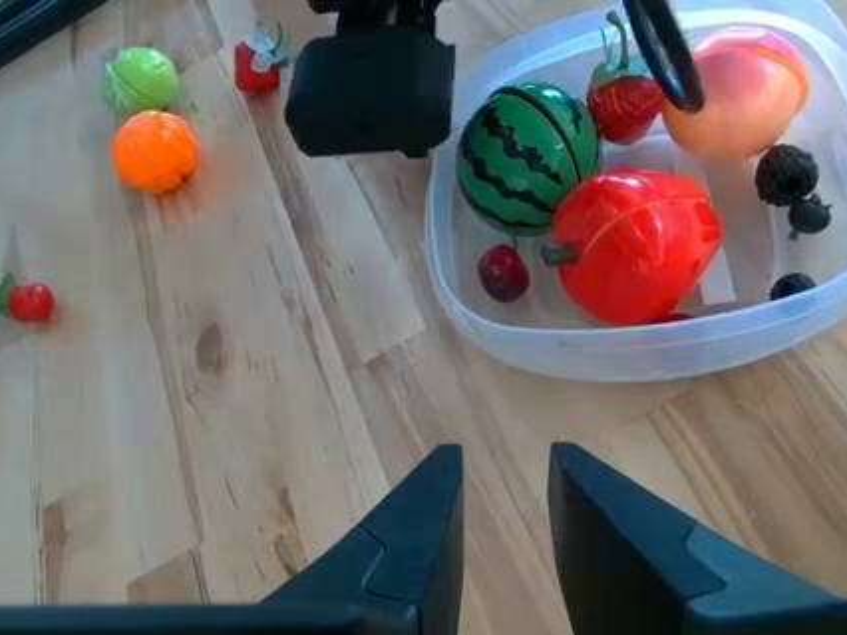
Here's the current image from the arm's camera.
Please report the up or down distance, in the wrist camera image, between the gripper's pointing line and the dark-striped green watermelon at (529, 150).

up by 4.4 cm

Please report the up or down distance, in the wrist camera image, between the gripper's pointing line and the orange ball at (154, 142).

up by 4.4 cm

does the red fruit at (504, 269) fall within 8 cm of gripper tips

no

Left or right of the claw is the orange ball at (154, 142)?

left

How far ahead of your fingertips is the orange ball at (154, 142), counting only the way the gripper faces?

34.1 cm

